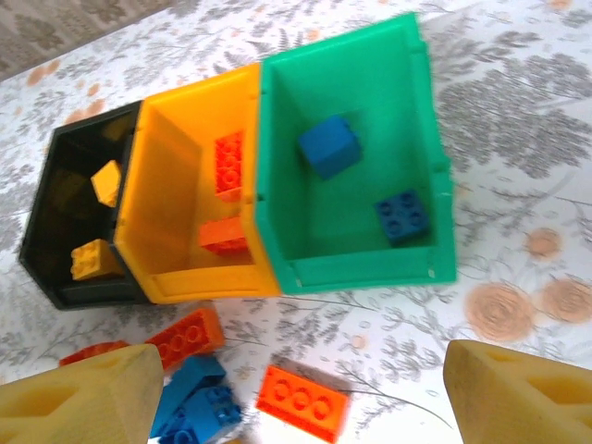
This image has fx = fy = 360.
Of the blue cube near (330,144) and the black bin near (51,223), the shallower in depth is the blue cube.
